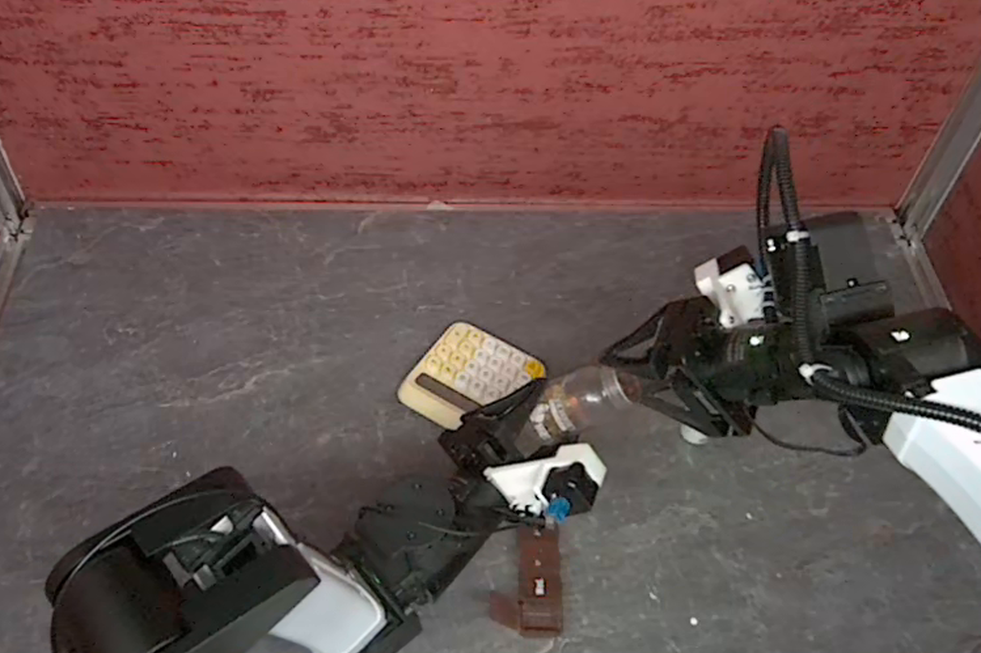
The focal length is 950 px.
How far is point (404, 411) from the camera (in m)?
1.041
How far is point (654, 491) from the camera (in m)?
0.984
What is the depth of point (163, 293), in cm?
115.6
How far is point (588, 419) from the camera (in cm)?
79.8
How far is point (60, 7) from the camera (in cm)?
104.1
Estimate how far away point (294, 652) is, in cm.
88.0
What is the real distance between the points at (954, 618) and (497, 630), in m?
0.435
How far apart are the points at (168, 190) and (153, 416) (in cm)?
34.9
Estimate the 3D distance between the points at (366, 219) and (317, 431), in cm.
32.5
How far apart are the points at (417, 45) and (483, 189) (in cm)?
24.7
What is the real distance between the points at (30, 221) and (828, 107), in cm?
102.6
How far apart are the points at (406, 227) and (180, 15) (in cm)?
38.0
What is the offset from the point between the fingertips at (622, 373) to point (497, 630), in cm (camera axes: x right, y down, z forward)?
-9.9, 24.7, 8.8
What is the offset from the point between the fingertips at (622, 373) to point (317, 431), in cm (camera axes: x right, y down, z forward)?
-28.3, 8.1, 23.5
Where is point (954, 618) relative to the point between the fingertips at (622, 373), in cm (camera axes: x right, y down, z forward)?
33.6, 24.1, 10.2
